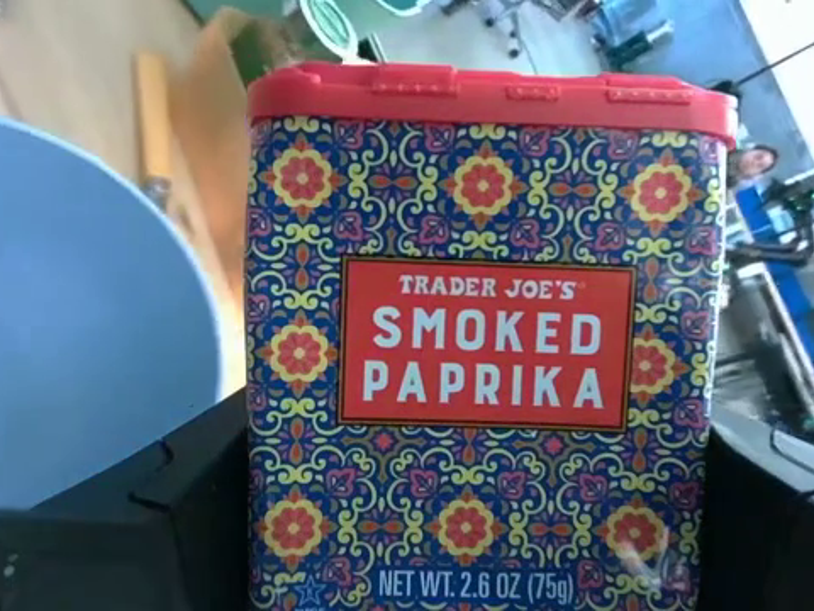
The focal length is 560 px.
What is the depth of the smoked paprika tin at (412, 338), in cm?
7.2
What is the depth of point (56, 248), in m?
0.218
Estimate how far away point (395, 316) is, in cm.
7.1
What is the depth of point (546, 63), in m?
4.588
